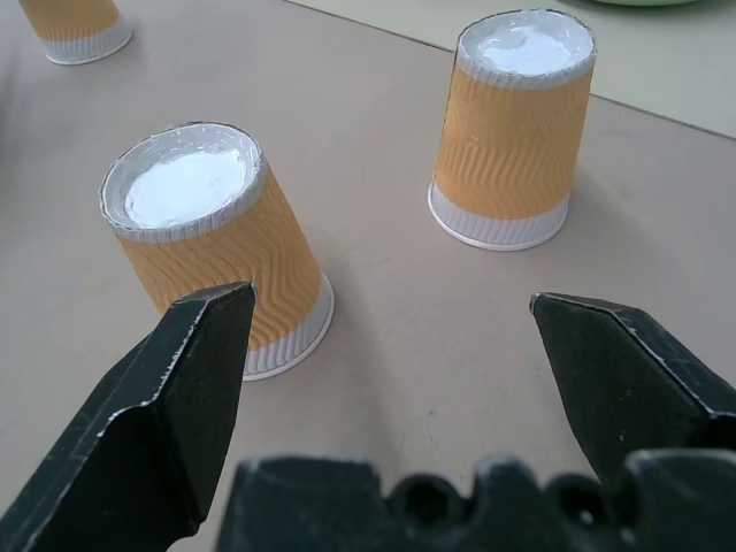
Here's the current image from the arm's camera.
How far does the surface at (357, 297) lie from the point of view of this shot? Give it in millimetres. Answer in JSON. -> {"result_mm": 218}
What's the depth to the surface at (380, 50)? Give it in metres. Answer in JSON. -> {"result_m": 0.364}
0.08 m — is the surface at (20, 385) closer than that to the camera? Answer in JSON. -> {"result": false}
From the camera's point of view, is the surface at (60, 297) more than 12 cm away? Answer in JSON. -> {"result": true}
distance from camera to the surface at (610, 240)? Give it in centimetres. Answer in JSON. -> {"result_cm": 22.3}
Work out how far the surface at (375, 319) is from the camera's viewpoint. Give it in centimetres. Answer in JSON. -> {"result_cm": 21.0}
